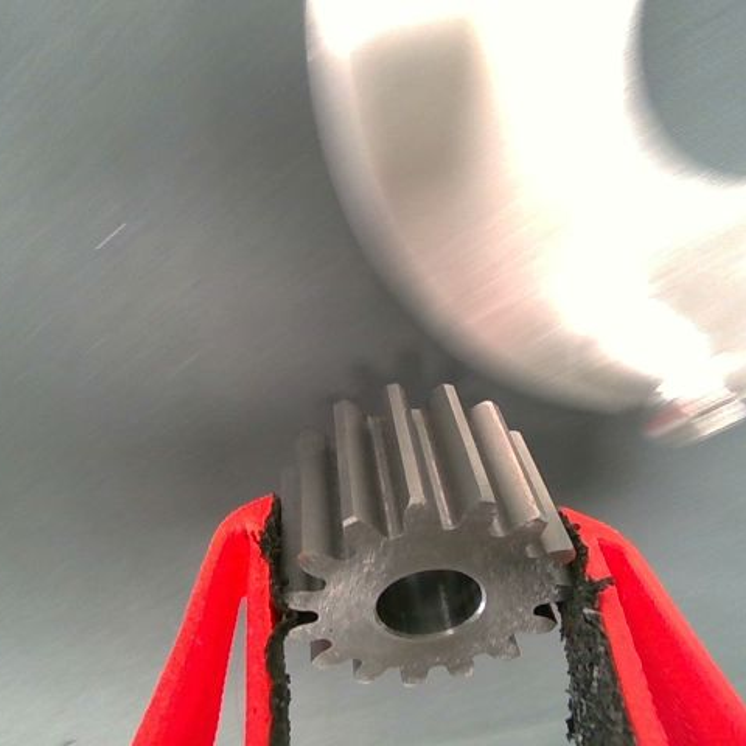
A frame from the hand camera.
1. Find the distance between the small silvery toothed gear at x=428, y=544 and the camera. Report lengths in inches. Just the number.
3.0
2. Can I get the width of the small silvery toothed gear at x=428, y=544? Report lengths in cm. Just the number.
3.8
